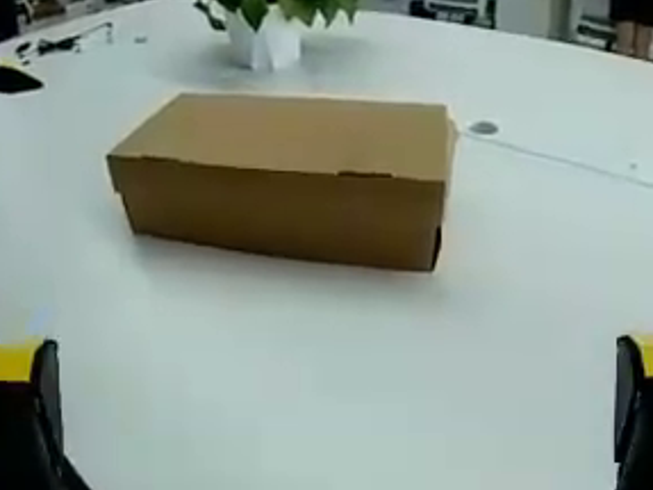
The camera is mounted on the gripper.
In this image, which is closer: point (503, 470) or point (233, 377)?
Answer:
point (503, 470)
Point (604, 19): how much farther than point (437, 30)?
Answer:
135.2 centimeters
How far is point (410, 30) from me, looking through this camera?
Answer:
107.4 centimeters
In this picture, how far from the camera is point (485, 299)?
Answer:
37.1 centimeters
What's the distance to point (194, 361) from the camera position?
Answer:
33.6 centimeters
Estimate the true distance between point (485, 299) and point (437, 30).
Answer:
92.2 centimeters
